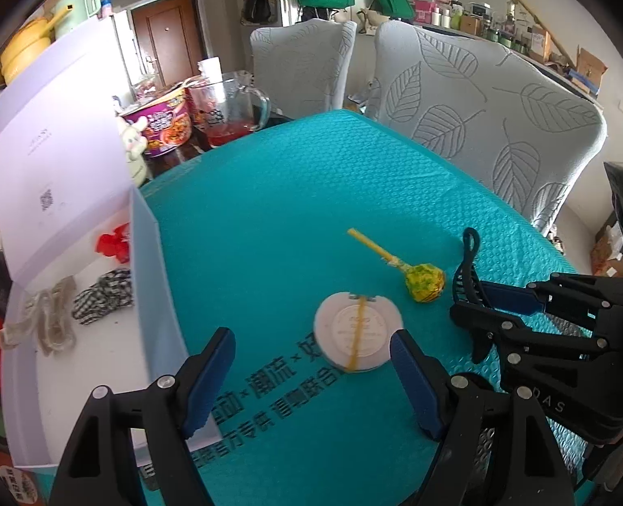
Operator: The teal mat @ (311, 192) is it farther from camera than the noodle cup @ (164, 124)?
Robot: nope
Operator: Which sits further from the lens, the open white box @ (144, 265) or the point at (329, 471)?
Robot: the open white box @ (144, 265)
Operator: What is the Euclidean distance between the teal mat @ (311, 192) and the round white case @ (357, 335)?
Robot: ~0.143 meters
Operator: How far does the camera sit from the yellow-wrapped lollipop @ (422, 282)?
Robot: ~0.148 meters
Operator: Depth reading at the round white case @ (357, 335)?
Robot: ~0.138 meters
